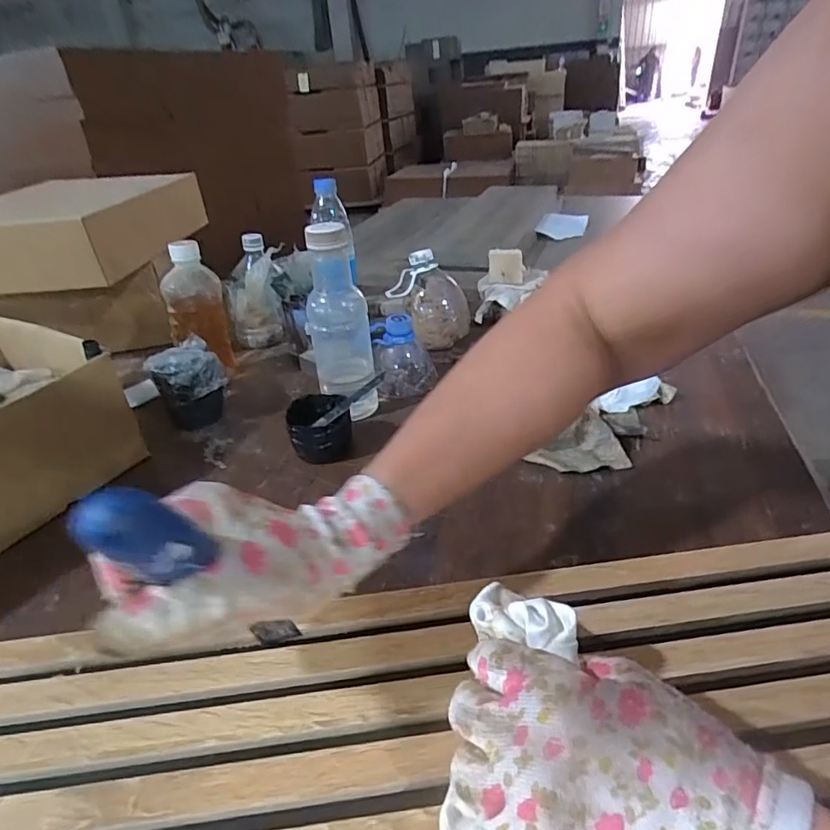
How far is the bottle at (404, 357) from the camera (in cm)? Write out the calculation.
Endpoints: (402, 314), (402, 400)
Physical size ~ 10.6 cm
Size in pixels = 400 - 314 = 86 px
Focal length ~ 530 px
Distance from the camera = focal length * physical size / size in pixels = 530 * 10.6 / 86 = 65.3 cm
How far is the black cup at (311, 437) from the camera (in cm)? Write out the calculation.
Endpoints: (319, 393), (319, 464)
Physical size ~ 7.4 cm
Size in pixels = 464 - 393 = 71 px
Distance from the camera = focal length * physical size / size in pixels = 530 * 7.4 / 71 = 55.2 cm
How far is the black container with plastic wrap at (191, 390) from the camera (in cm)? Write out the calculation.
Endpoints: (173, 346), (213, 425)
Physical size ~ 10.3 cm
Size in pixels = sqrt((213 - 173)**2 + (425 - 346)**2) = 89 px
Distance from the camera = focal length * physical size / size in pixels = 530 * 10.3 / 89 = 61.3 cm
